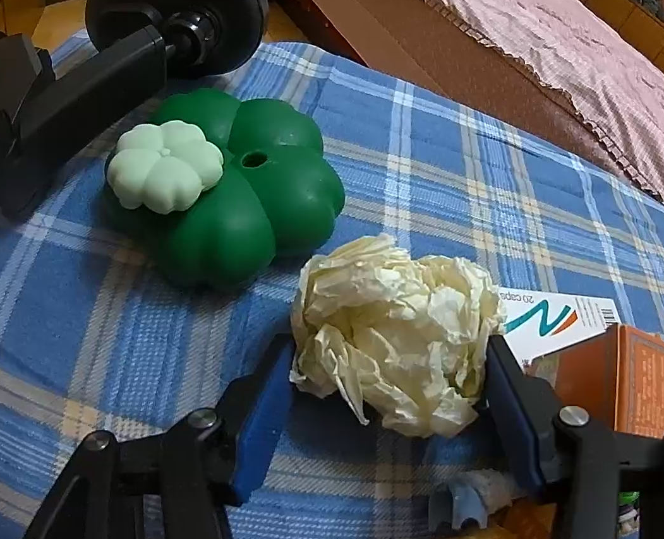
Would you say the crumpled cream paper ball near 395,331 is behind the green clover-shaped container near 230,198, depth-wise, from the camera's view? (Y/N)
N.

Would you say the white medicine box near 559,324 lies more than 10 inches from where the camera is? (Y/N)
N.

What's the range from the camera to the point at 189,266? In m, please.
0.119

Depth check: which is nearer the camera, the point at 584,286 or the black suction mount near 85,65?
black suction mount near 85,65

